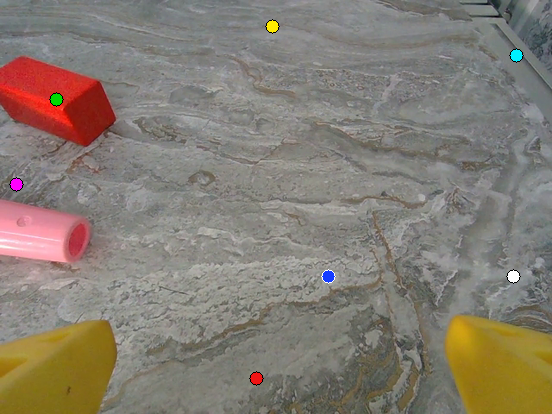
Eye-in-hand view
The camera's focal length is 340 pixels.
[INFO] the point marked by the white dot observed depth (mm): 163
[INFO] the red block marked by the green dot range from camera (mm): 183
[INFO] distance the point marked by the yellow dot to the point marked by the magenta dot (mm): 232
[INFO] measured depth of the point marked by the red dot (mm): 133
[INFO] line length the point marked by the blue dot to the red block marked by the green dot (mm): 173
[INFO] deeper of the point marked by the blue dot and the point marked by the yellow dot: point marked by the yellow dot
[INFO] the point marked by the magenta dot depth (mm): 185
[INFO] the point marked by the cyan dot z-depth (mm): 317
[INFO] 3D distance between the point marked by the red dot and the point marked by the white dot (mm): 132
